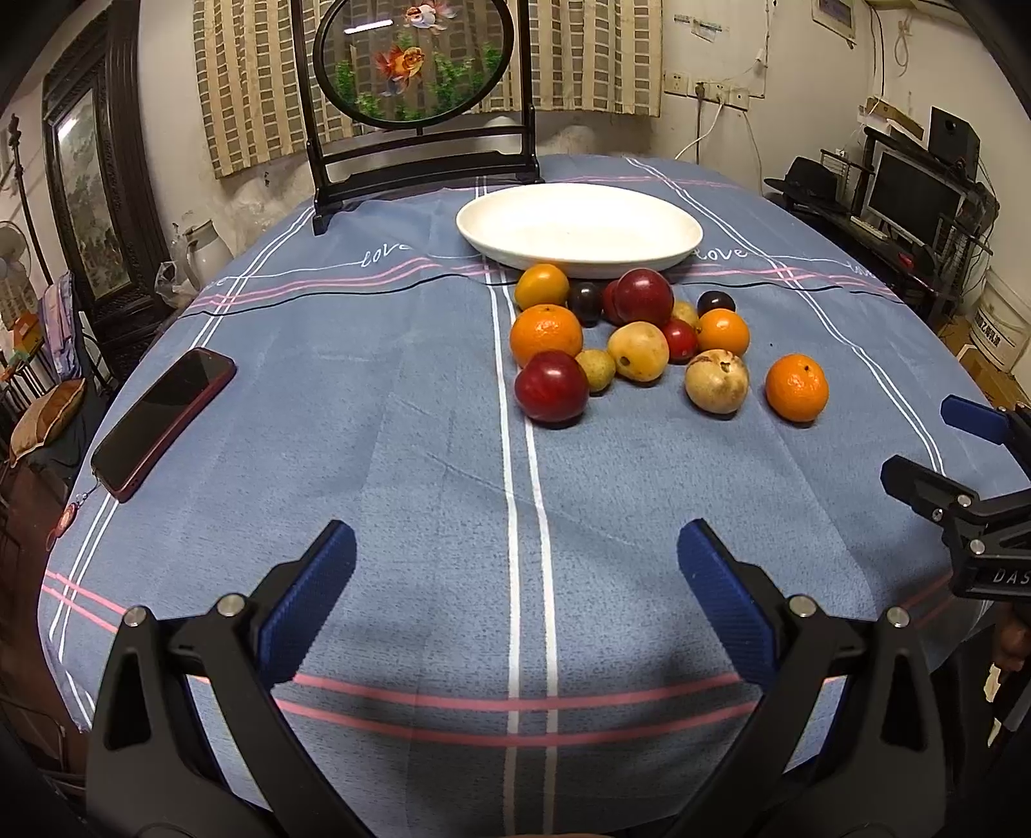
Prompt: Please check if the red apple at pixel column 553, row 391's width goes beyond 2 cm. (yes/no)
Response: Yes.

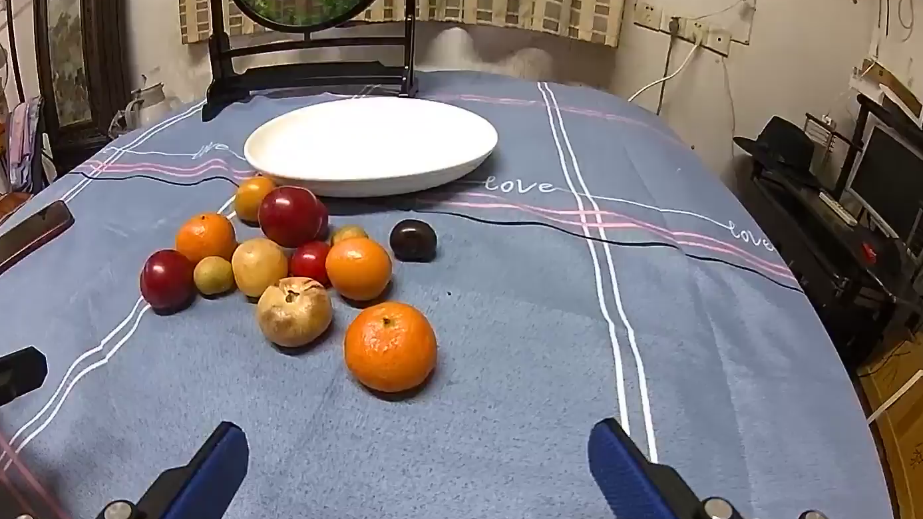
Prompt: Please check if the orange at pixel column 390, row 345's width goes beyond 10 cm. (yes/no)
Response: No.

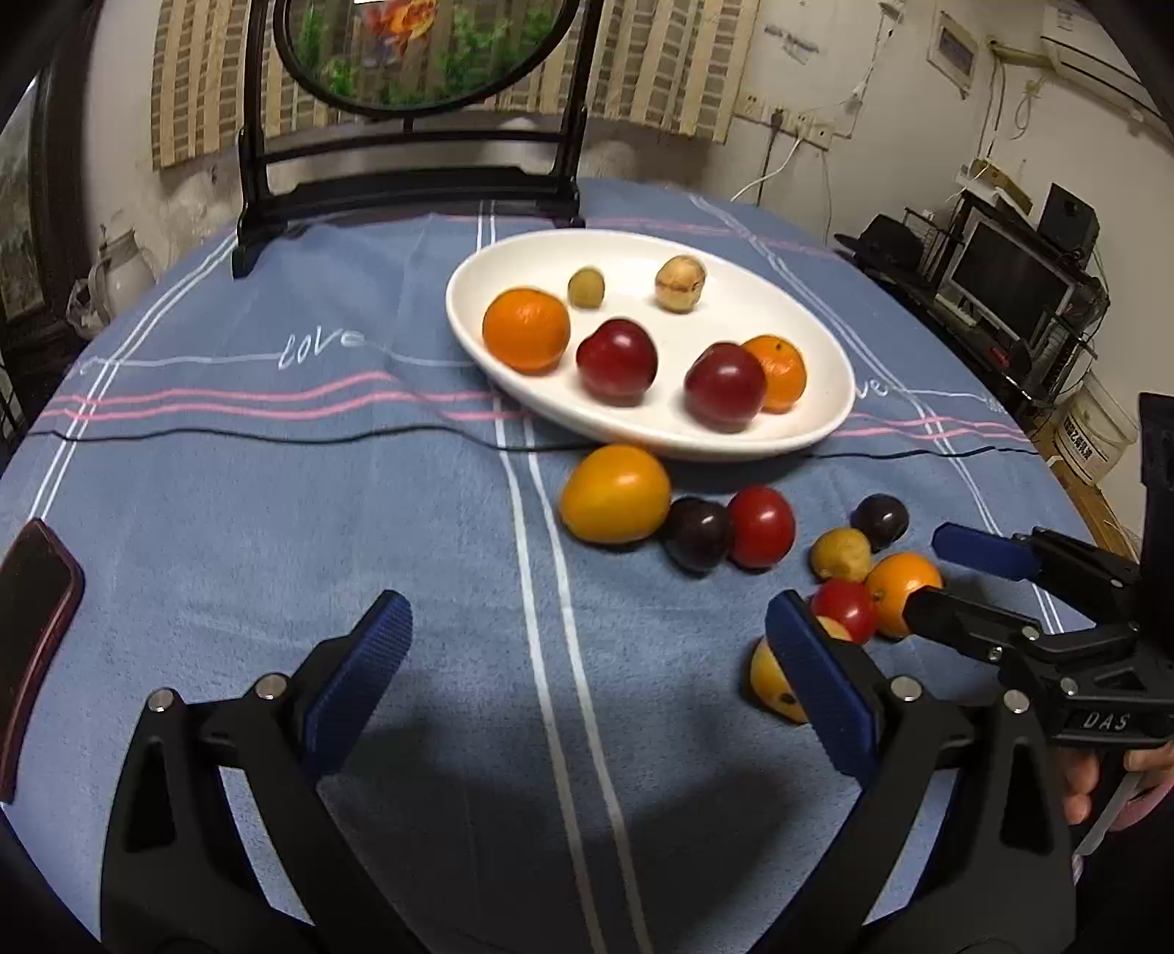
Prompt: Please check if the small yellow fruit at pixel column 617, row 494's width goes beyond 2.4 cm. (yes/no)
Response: Yes.

